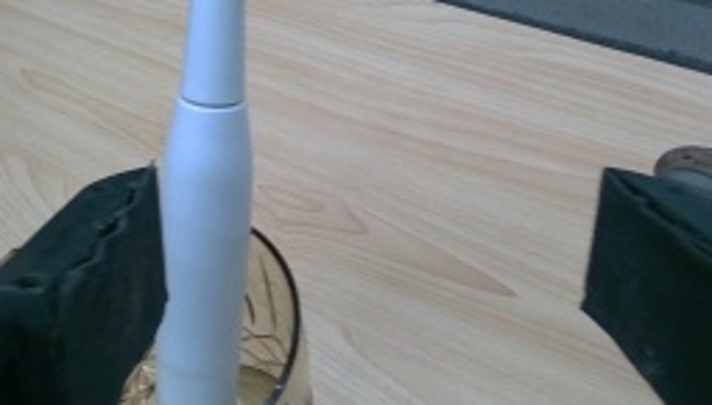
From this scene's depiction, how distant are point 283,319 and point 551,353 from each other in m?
0.129

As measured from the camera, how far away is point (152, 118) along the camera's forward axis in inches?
13.37

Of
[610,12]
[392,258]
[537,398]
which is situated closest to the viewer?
[537,398]

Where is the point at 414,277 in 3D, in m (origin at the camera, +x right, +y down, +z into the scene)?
(0.026, 0.033, 0.273)

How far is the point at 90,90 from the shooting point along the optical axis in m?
0.356

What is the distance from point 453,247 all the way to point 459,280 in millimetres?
18

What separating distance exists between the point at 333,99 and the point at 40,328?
0.293 m

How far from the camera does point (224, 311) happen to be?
15.9 centimetres

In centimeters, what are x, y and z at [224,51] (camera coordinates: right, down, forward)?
(-3.0, -3.4, 13.4)

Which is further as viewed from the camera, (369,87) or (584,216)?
(369,87)

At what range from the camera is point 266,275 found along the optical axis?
16.9 cm

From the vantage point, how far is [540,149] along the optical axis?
0.317m

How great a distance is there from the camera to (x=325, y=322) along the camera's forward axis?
261 mm

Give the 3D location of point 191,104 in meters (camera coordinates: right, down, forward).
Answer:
(-0.038, -0.022, 0.136)

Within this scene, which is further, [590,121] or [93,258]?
[590,121]

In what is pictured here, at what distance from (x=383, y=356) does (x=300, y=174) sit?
10.6 centimetres

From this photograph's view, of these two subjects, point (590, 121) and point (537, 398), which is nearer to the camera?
point (537, 398)

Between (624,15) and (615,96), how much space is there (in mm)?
1113

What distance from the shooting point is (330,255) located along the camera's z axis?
28.1cm

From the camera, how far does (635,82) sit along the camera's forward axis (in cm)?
34.6

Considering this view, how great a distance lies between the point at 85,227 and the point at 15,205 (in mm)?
267

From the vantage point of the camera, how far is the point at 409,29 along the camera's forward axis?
1.257ft

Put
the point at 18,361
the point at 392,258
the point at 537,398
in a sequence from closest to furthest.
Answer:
1. the point at 18,361
2. the point at 537,398
3. the point at 392,258
